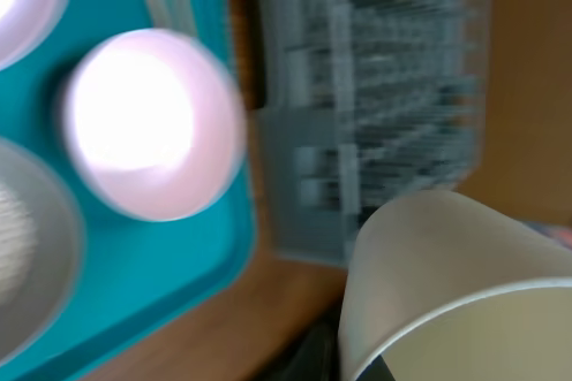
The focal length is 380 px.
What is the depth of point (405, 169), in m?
0.620
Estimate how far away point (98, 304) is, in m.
0.262
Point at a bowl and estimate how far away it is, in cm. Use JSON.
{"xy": [151, 119], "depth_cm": 26.7}
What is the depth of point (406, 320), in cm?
6.7
